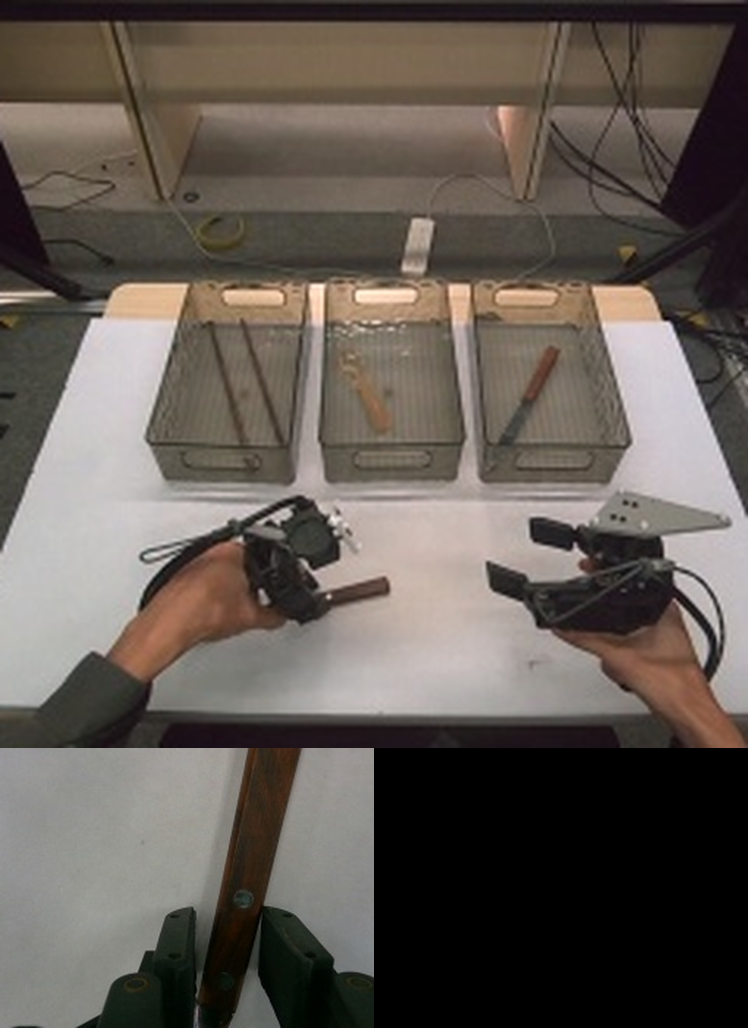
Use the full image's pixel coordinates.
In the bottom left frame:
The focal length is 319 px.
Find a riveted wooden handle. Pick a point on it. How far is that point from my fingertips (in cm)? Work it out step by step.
Where the fingertips would meet: pixel (229, 932), depth ≈ 11.4 cm
Riveted wooden handle: pixel (258, 823), depth ≈ 8.6 cm
Forward = object depth - fingertip depth = 8.6 - 11.4 = -2.8 cm
Right of the fingertips ≈ 0.6 cm
Down from the fingertips ≈ -3.1 cm
Distance = sqrt(forward^2 + right^2 + down^2) = sqrt((-2.8)^2 + 0.6^2 + (-3.1)^2) = 4.2 cm
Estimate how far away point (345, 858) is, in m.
0.109
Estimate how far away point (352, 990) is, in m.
0.064
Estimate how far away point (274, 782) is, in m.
0.085
